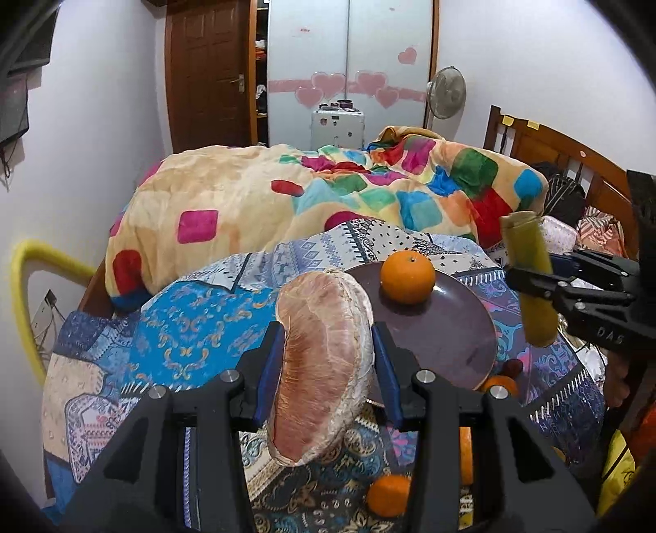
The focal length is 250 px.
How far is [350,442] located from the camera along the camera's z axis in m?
0.16

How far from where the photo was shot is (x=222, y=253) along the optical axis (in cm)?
44.3

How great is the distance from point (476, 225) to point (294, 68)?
1766 millimetres

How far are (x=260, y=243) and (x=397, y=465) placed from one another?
0.42 m

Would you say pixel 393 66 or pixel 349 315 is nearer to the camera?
pixel 349 315

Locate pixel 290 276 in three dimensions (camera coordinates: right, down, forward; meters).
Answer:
(-0.066, 0.021, 0.425)

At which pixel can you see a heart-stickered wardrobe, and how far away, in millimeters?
(349, 61), 1484 millimeters

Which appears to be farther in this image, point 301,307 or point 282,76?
point 282,76

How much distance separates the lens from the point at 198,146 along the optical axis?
6.911 feet

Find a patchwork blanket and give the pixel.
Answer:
(328, 197)

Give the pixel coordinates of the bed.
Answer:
(545, 148)

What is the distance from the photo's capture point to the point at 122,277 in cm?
43.8

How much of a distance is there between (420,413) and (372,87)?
218.5cm

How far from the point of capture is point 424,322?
25.2cm

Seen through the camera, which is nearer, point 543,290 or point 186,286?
point 543,290

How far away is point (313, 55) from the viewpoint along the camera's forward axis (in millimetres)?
1416

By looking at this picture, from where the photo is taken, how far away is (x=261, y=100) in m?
1.60

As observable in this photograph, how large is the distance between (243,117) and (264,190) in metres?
2.06

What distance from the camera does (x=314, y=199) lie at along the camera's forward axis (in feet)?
1.60

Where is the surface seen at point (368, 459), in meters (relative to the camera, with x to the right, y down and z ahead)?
(0.030, 0.148, 0.148)
